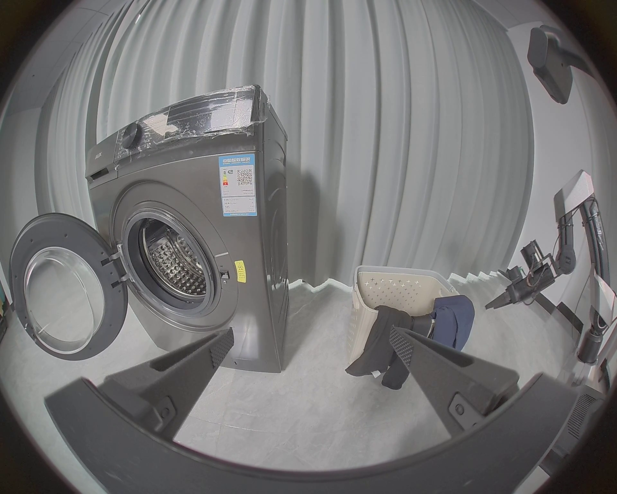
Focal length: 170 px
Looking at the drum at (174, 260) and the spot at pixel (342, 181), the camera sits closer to the drum at (174, 260).
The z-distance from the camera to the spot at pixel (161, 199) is 11 inches.
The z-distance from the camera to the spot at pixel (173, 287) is 19 inches.
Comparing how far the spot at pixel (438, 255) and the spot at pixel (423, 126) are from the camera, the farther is the spot at pixel (438, 255).
